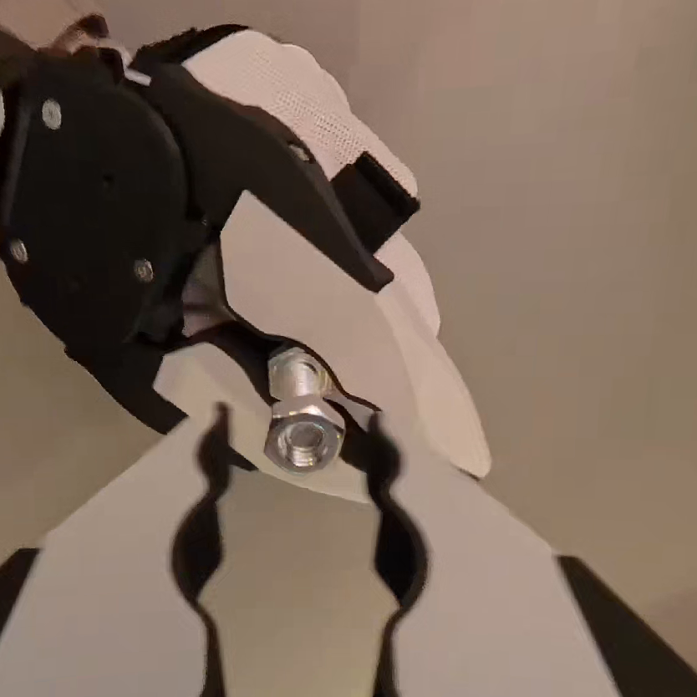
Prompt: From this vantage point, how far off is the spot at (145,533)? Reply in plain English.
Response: The spot at (145,533) lies at roughly 9.1 centimetres from the camera.

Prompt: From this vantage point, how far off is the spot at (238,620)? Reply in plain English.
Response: The spot at (238,620) lies at roughly 35.4 centimetres from the camera.

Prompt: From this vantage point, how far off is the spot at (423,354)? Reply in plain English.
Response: The spot at (423,354) lies at roughly 16.9 centimetres from the camera.

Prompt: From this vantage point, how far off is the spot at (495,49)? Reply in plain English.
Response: The spot at (495,49) lies at roughly 32.4 centimetres from the camera.

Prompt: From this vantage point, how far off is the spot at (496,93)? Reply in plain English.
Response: The spot at (496,93) lies at roughly 32.6 centimetres from the camera.

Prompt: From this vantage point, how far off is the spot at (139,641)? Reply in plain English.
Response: The spot at (139,641) lies at roughly 7.3 centimetres from the camera.

